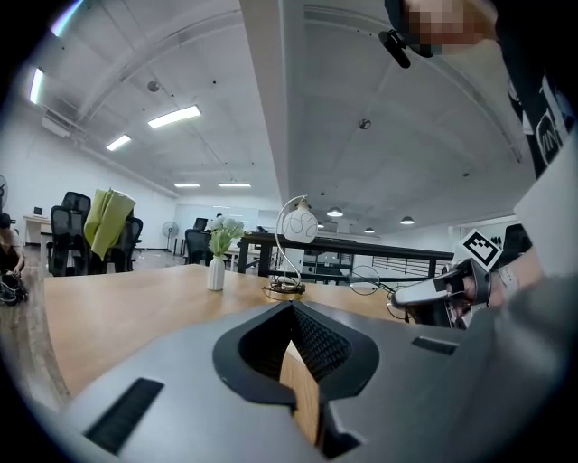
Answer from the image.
Question: Tell me the distance from the viewpoint to the spot at (272, 127). Answer in a sentence.
Answer: The spot at (272, 127) has a depth from the camera of 4.1 feet.

Question: Tell me the distance from the viewpoint to the spot at (240, 132). Answer in a sentence.
Answer: The spot at (240, 132) has a depth from the camera of 9.6 feet.

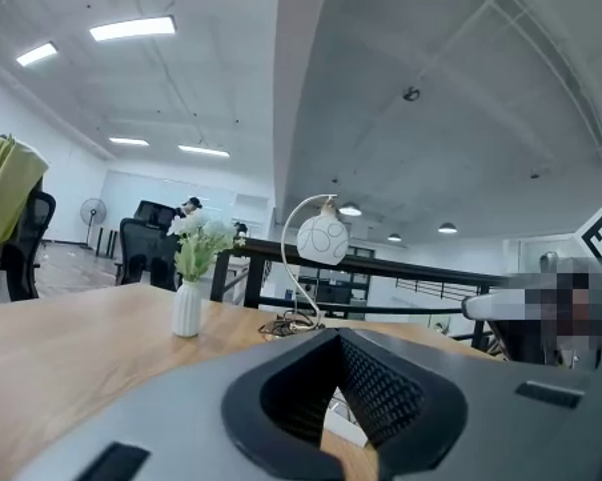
Question: Tell me the distance from the viewpoint to the spot at (172, 171). Answer in a sentence.
Answer: The spot at (172, 171) has a depth from the camera of 16.2 feet.

Question: Tell me the distance from the viewpoint to the spot at (360, 176). Answer in a sentence.
Answer: The spot at (360, 176) has a depth from the camera of 15.2 feet.

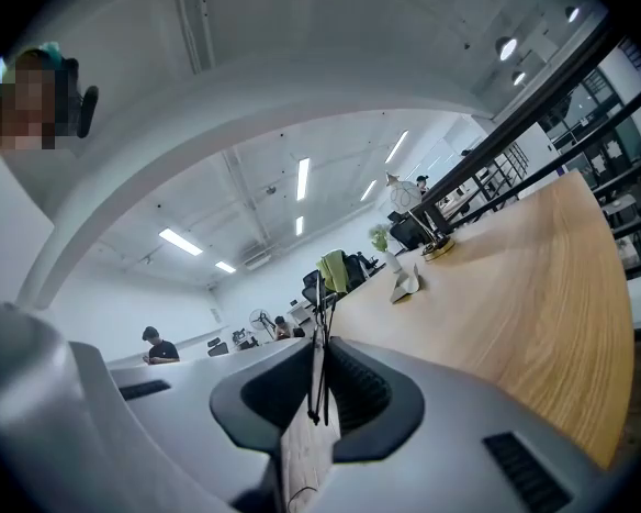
Question: Tell me the distance from the viewpoint to the spot at (233, 215). Answer in a sentence.
Answer: The spot at (233, 215) has a depth from the camera of 12.7 feet.

Question: Tell me the distance from the viewpoint to the spot at (349, 126). Answer in a sentence.
Answer: The spot at (349, 126) has a depth from the camera of 11.1 feet.

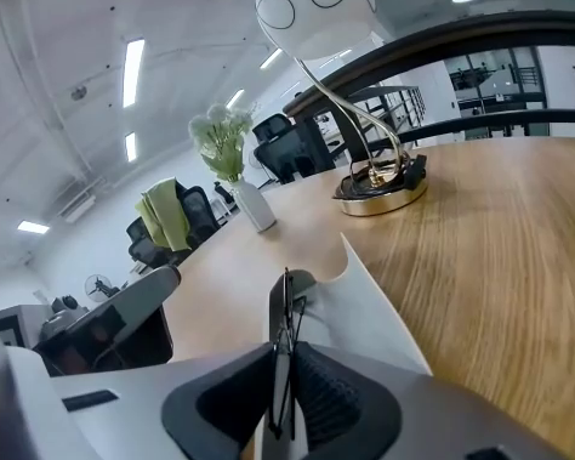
Question: Tell me the distance from the viewpoint to the spot at (341, 336). Answer in a sentence.
Answer: The spot at (341, 336) has a depth from the camera of 0.4 feet.

Question: Tell me the distance from the viewpoint to the spot at (443, 219). Answer in a sentence.
Answer: The spot at (443, 219) has a depth from the camera of 0.6 feet.

